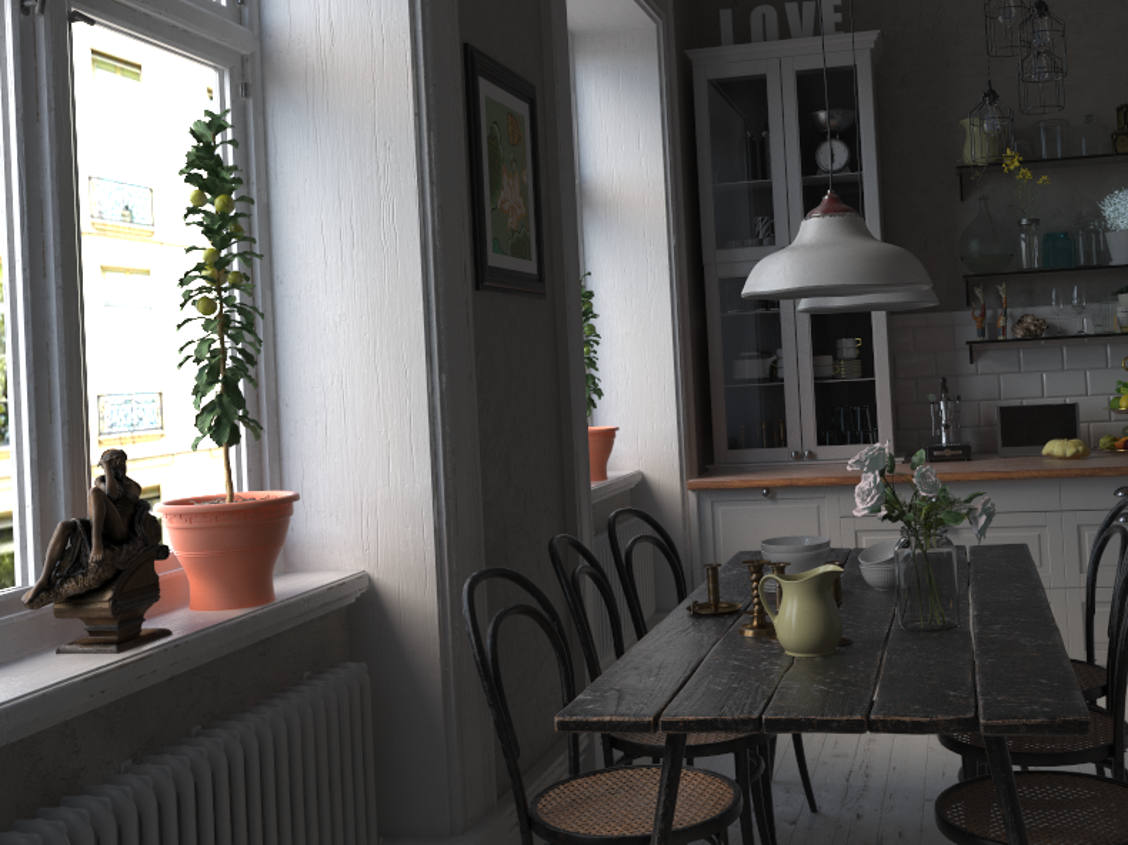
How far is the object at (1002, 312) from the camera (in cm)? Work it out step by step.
Edge pixels: (1002, 282), (1002, 340)
Real span ≈ 26.0 cm
Span in the image = 340 − 282 = 58 px
Focal length ≈ 1260 px
Distance = focal length × real span / span in the image = 1260 × 26.0 / 58 = 564.8 cm
